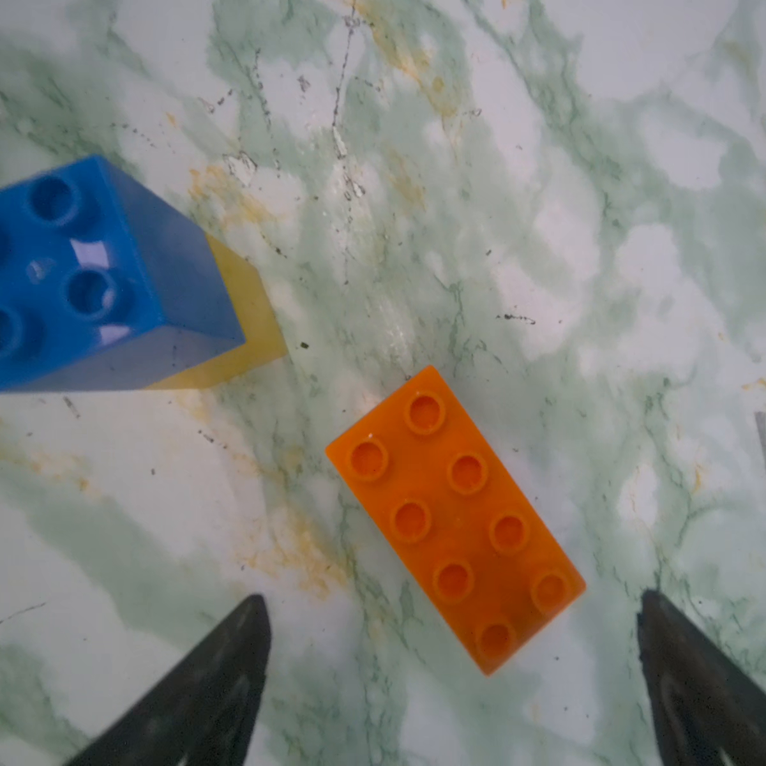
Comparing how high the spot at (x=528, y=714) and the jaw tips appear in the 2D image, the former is lower.
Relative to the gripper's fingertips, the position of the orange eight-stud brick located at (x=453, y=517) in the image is higher.
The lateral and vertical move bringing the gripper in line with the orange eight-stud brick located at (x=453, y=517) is 0.2 centimetres left and 1.4 centimetres up.
